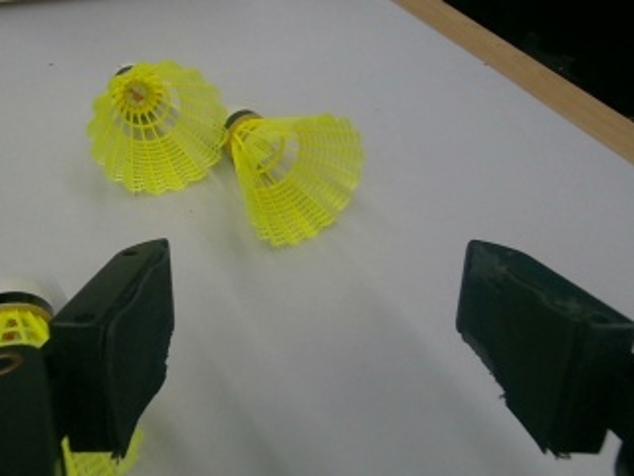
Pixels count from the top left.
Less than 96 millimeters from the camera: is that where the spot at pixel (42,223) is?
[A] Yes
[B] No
B
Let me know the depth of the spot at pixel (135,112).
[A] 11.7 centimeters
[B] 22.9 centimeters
B
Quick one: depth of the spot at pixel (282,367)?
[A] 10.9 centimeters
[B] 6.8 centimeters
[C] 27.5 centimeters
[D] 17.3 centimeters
D
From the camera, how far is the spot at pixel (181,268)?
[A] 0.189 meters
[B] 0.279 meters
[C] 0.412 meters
A
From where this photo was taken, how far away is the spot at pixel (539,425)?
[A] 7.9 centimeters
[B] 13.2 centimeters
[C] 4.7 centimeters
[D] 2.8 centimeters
A
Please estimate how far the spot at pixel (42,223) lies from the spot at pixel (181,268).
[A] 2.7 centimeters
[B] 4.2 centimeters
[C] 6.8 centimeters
C
